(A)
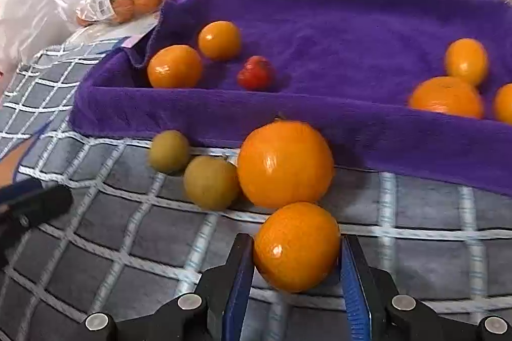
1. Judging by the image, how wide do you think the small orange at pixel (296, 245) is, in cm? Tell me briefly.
3.4 cm, roughly.
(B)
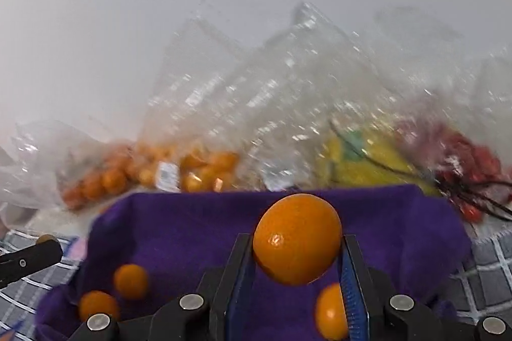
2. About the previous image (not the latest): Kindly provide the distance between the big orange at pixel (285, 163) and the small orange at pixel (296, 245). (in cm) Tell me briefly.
Just about 3.7 cm.
